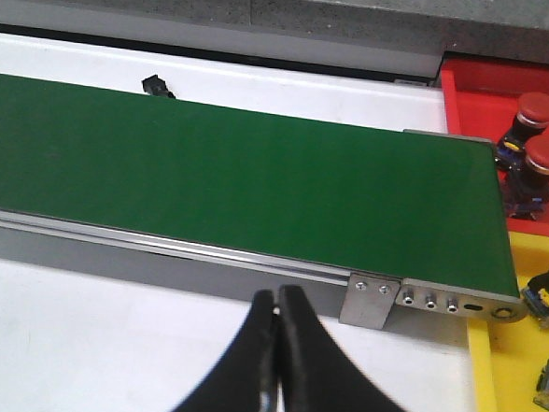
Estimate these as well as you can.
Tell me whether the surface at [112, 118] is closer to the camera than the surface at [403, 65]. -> Yes.
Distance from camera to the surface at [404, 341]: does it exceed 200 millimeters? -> Yes.
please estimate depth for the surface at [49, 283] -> 370 millimeters.
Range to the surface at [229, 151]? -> 373 millimeters.
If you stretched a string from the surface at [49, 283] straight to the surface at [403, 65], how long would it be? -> 437 millimeters.
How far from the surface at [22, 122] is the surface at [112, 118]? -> 73 millimeters.
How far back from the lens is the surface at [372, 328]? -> 354 millimeters.
